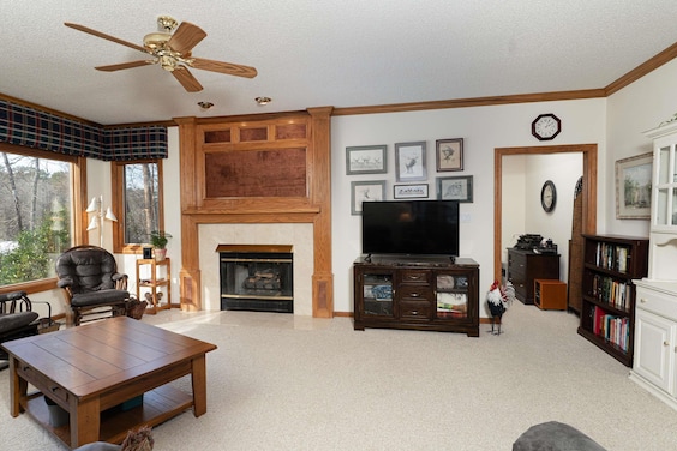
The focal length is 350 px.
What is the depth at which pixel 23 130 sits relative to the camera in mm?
3870

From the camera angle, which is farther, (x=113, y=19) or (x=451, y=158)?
(x=451, y=158)

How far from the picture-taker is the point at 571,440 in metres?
1.13

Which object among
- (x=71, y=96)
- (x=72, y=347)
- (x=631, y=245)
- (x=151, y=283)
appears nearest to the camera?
(x=72, y=347)

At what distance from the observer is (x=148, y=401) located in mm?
2264

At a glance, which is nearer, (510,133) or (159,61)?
(159,61)

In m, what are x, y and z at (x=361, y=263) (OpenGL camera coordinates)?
(0.26, -0.43, -4.02)

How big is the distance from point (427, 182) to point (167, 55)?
307 cm

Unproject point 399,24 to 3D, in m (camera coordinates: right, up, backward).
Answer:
(0.42, 1.40, -2.49)

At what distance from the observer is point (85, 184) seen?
15.7 ft

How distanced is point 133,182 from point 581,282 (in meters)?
6.01

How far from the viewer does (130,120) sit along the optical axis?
4789 millimetres

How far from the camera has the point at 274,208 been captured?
4592 mm

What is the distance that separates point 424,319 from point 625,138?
2.70 m

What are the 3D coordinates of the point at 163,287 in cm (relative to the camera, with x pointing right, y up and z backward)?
(-247, -87, -492)

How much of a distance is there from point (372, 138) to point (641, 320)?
308cm

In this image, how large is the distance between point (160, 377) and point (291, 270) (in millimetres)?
2702

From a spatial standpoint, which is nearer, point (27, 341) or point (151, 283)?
point (27, 341)

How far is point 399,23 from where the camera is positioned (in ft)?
8.12

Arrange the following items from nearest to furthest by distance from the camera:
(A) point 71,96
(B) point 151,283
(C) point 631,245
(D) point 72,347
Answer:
(D) point 72,347 < (C) point 631,245 < (A) point 71,96 < (B) point 151,283

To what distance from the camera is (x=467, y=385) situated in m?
2.70

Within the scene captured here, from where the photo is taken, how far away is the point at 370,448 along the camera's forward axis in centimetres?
196

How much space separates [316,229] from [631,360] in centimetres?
327
